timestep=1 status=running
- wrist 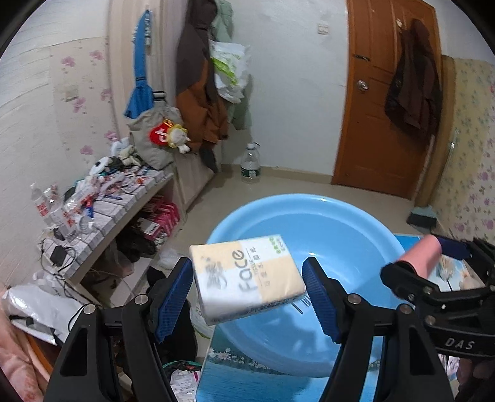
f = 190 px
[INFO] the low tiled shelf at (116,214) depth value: 0.63 metres
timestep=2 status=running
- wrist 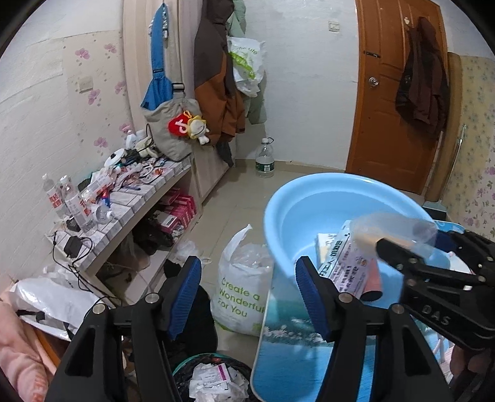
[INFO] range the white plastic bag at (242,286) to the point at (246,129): 1.37 metres
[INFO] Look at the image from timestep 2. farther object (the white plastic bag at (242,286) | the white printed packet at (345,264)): the white plastic bag
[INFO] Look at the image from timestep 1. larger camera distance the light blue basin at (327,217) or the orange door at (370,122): the orange door
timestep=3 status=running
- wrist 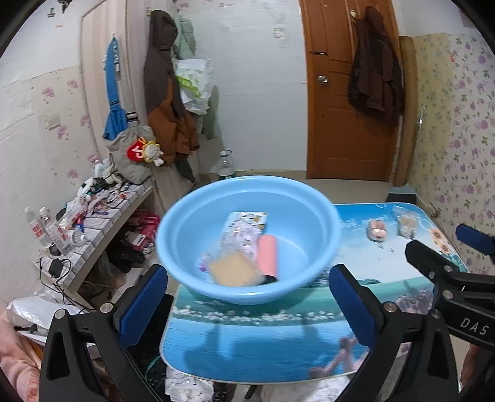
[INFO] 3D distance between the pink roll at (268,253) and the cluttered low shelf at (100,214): 0.87 metres
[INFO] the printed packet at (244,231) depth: 0.33 metres
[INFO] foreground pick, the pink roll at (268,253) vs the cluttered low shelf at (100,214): the pink roll
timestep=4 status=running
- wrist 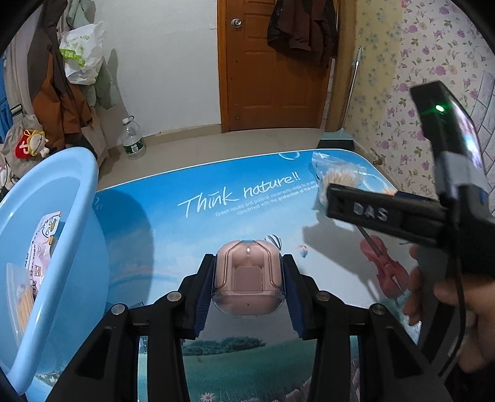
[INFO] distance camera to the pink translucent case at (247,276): 0.10 metres
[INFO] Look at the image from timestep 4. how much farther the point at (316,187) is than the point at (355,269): 0.08 metres
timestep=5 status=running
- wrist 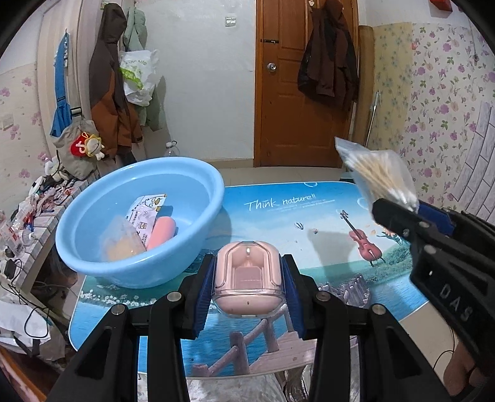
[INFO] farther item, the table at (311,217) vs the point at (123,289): the table at (311,217)
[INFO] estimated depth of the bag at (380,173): 0.13 metres
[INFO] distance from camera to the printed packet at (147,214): 0.29 metres
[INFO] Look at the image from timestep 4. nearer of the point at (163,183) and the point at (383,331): the point at (383,331)
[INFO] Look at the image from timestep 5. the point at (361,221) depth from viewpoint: 0.34 metres
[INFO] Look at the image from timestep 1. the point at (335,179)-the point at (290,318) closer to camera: the point at (290,318)
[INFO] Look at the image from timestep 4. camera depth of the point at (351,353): 0.10 metres
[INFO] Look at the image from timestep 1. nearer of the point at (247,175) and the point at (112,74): the point at (112,74)
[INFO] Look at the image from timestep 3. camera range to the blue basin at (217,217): 0.37 metres
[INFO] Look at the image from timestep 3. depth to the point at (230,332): 0.21 metres
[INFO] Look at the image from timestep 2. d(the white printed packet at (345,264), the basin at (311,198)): 0.12 metres
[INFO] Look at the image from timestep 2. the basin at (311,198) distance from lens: 0.30 metres
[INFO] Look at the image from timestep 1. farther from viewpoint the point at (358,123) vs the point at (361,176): the point at (361,176)
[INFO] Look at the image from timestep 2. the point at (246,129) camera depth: 1.61 metres
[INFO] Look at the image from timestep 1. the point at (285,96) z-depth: 1.33 metres
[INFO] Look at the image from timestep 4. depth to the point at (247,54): 1.10 metres
